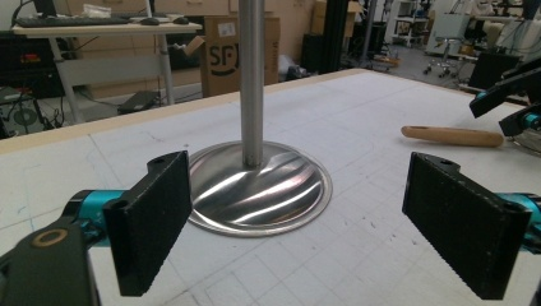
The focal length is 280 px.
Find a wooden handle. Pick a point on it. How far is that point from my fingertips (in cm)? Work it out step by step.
Where the fingertips would meet: pixel (294, 171), depth ~ 11.4 cm
Wooden handle: pixel (456, 137), depth ~ 33.4 cm
Forward = object depth - fingertip depth = 33.4 - 11.4 = 22.0 cm
Right of the fingertips ~ 21.6 cm
Down from the fingertips ~ -2.7 cm
Total distance = sqrt(forward**2 + right**2 + down**2) = sqrt(22.0**2 + 21.6**2 + (-2.7)**2) = 30.9 cm
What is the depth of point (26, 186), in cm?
24.3
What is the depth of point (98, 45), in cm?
196.0
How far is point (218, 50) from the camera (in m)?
1.793
